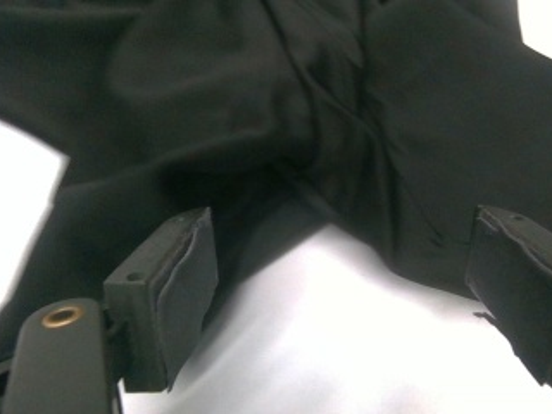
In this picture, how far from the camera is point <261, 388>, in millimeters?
120

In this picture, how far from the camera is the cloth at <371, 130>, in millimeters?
144

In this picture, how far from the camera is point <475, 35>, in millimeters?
165

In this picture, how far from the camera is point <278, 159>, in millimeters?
119

